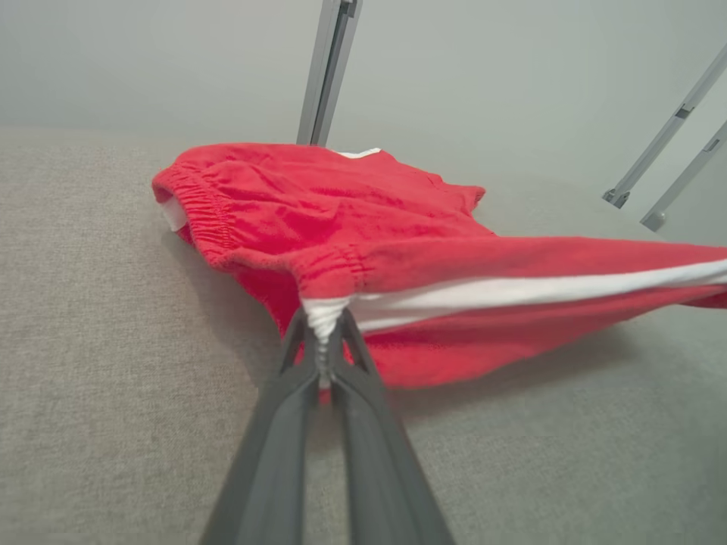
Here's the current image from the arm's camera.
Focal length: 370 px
Estimate the depth separation of the surface at (69, 102) relative to the surface at (54, 328). Answer in inches. Digits only. 14.2
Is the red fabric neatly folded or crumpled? Crumpled, with part of it pulled taut
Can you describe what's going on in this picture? A dark gripper is pinching a piece of red fabric with white parts, which is stretched out towards the right. The rest of the fabric lies bunched up on a grey, textured surface. Behind it are a pale backdrop and some metal posts.
Are the camera and the metal posts seen at (700, 88) more than 26 inches apart? yes
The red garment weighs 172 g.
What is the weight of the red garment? 172 g
What's the as-the-crow-flies distance from the metal posts seen at (700, 88) to the surface at (69, 102) (inches)? Digits only. 56.1
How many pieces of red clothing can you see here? One
